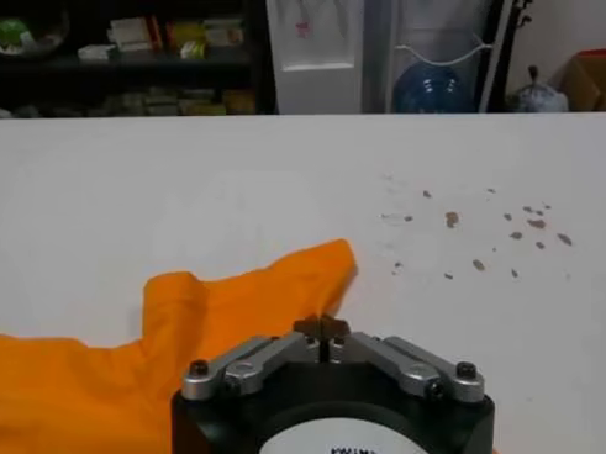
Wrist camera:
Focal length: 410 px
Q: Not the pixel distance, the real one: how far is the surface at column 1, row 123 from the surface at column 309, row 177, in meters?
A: ~0.367 m
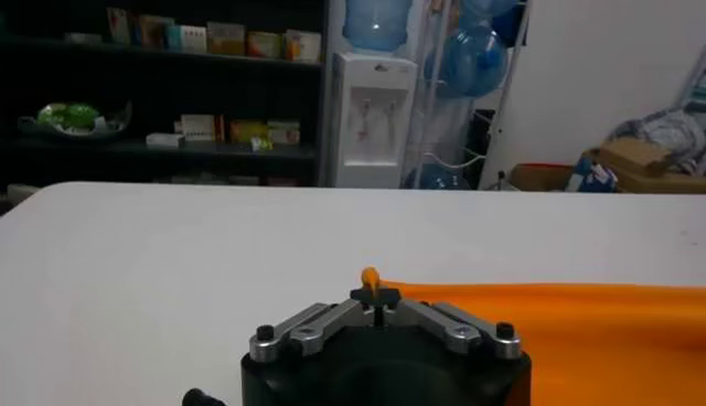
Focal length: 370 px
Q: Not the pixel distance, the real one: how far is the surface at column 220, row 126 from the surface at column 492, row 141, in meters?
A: ~1.238 m
